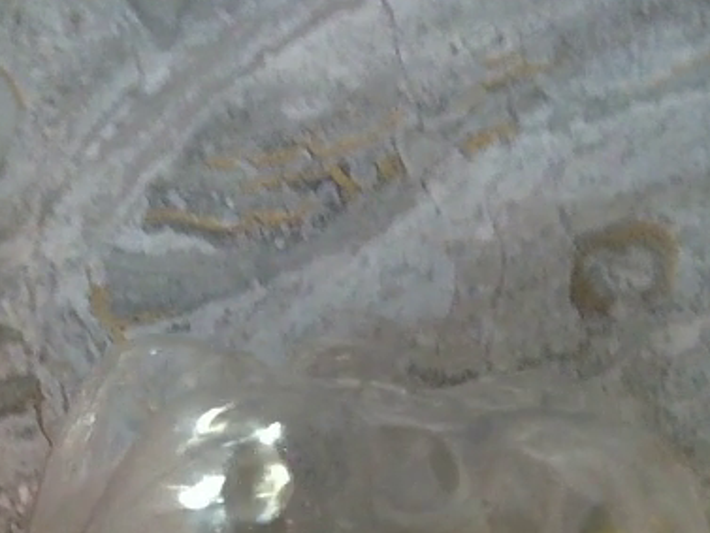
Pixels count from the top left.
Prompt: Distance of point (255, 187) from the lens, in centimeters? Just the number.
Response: 11

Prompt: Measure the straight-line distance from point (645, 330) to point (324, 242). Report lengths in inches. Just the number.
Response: 2

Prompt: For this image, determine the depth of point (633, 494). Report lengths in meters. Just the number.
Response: 0.09

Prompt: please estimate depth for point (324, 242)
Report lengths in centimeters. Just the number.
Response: 11

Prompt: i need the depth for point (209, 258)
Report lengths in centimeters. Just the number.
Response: 11

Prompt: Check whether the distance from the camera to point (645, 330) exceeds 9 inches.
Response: No

